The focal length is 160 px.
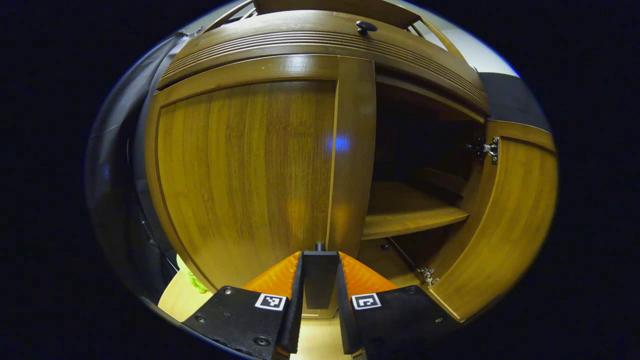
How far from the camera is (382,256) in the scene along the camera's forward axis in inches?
18.22

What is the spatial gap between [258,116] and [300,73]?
53mm

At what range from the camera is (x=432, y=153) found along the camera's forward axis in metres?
0.32

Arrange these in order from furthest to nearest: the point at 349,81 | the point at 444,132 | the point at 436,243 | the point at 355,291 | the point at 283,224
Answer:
1. the point at 436,243
2. the point at 444,132
3. the point at 283,224
4. the point at 349,81
5. the point at 355,291

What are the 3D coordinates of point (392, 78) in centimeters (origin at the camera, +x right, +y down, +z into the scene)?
(8.0, -12.8, 12.6)

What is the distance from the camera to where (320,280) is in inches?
4.99

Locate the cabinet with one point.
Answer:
[320,45]

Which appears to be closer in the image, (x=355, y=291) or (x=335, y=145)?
(x=355, y=291)

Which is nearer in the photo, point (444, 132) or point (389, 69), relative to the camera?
point (389, 69)

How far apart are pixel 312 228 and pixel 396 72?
20.7cm

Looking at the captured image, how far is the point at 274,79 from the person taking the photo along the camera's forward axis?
103 millimetres

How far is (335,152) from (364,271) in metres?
0.10

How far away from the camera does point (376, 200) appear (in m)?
0.30

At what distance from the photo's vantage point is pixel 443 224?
7.99 inches

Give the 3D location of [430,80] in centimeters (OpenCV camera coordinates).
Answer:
(13.2, -13.6, 11.6)

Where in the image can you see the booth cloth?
(117,165)

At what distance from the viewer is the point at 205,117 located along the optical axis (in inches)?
4.30

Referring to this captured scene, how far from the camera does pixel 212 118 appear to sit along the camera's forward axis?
111mm

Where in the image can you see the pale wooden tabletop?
(314, 342)

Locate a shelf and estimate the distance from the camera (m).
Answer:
[410,212], 0.241 m

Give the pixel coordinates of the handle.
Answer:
(320, 277)

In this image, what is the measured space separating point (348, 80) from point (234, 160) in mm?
124
